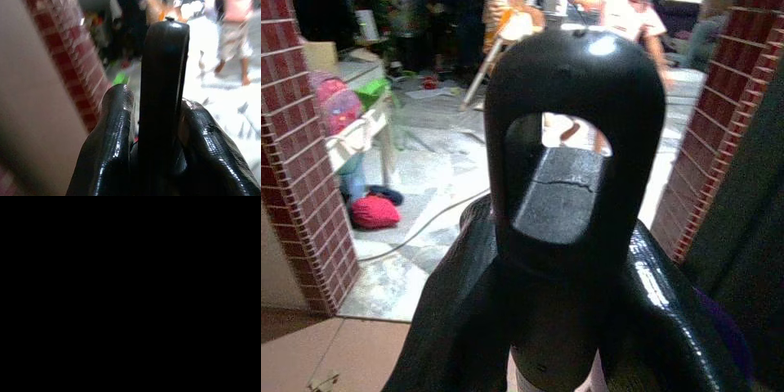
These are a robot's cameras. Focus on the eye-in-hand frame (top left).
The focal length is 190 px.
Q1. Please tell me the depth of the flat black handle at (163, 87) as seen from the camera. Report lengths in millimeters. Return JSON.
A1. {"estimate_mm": 61}

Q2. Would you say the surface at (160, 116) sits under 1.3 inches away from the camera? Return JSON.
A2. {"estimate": false}

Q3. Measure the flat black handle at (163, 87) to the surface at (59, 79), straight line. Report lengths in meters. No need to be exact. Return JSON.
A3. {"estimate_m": 0.56}

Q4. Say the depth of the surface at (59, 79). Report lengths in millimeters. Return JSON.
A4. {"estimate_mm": 574}

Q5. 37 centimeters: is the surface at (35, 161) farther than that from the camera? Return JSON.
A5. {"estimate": true}

